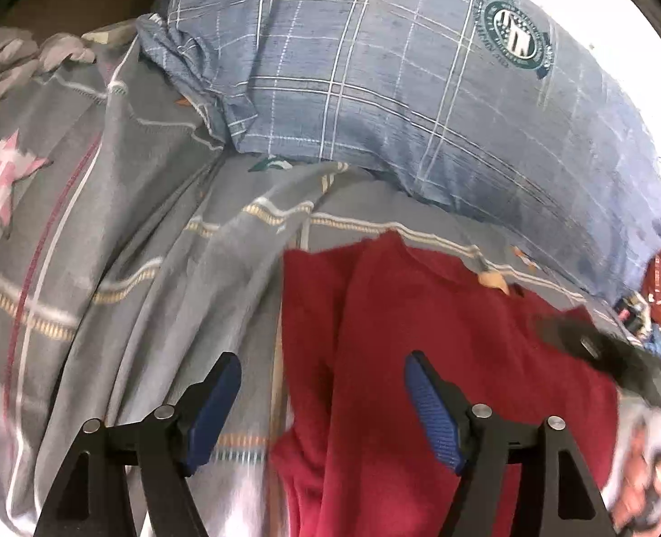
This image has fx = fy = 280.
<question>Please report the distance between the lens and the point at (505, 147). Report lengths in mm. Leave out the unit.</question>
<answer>347</answer>
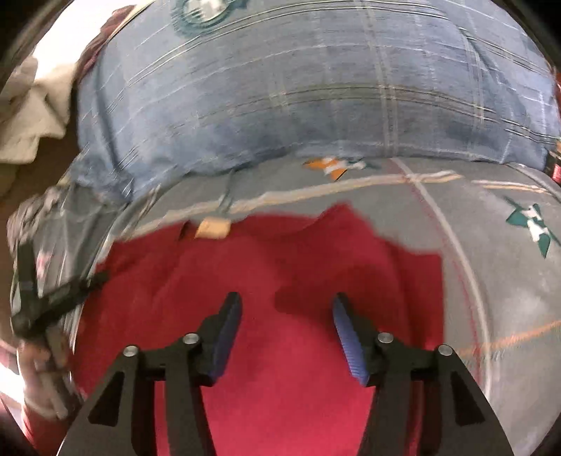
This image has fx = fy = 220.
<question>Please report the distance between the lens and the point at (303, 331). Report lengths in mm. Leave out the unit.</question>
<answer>116</answer>
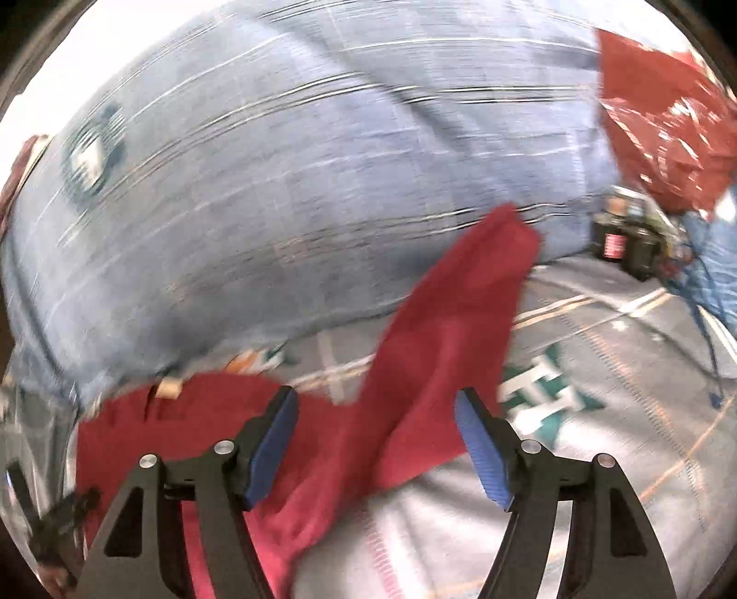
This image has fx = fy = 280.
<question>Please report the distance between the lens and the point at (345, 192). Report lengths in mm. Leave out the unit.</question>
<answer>249</answer>
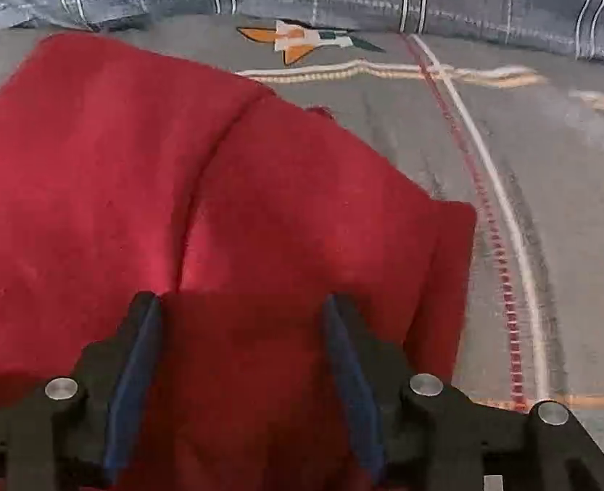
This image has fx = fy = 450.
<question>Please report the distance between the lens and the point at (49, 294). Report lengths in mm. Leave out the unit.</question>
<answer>117</answer>
